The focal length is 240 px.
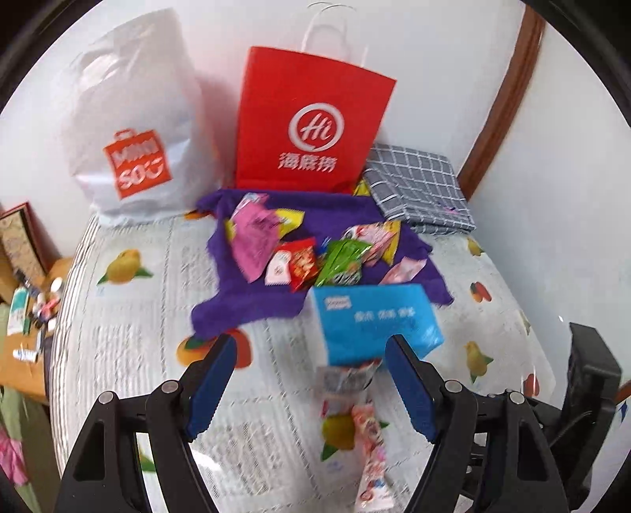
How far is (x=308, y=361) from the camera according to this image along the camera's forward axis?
0.260 m

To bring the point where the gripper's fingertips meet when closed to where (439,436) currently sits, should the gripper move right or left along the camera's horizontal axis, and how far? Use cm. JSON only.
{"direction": "right", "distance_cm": 3.9}

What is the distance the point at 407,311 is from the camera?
0.262 m

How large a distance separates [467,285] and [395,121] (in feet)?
1.320

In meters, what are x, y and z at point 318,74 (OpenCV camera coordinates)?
(0.010, -0.275, 0.249)

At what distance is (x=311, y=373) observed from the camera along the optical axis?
0.252m

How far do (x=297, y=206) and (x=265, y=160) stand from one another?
0.336ft

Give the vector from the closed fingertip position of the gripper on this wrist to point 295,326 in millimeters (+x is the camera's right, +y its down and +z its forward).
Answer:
(-18, 28, 154)

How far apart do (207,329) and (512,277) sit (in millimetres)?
798

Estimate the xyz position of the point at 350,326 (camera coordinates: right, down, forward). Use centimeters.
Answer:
(3.9, 5.1, 23.3)

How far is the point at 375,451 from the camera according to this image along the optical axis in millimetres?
183

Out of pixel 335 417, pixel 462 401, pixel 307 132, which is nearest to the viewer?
pixel 462 401

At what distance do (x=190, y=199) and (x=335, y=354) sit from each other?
1.008ft

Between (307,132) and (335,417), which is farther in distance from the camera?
(307,132)

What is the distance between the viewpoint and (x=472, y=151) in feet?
1.872

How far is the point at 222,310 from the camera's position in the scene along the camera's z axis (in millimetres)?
244

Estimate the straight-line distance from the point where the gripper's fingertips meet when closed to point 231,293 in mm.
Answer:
147

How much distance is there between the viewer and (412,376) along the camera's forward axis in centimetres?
8.1

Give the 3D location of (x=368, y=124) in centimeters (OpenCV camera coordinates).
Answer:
(9.5, -24.7, 33.6)

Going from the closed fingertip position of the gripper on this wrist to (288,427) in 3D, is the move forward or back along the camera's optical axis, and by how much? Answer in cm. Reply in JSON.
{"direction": "forward", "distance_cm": 7.7}

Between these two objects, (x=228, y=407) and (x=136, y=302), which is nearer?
(x=228, y=407)

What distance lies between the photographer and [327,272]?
0.285 metres

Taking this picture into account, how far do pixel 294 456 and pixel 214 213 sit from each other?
0.361 meters

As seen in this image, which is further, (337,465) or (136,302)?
(136,302)

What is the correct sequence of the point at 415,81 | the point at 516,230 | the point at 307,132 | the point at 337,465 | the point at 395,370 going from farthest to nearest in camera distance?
the point at 516,230
the point at 415,81
the point at 307,132
the point at 337,465
the point at 395,370

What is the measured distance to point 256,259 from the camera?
29.9cm

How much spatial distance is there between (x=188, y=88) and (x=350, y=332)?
13.50 inches
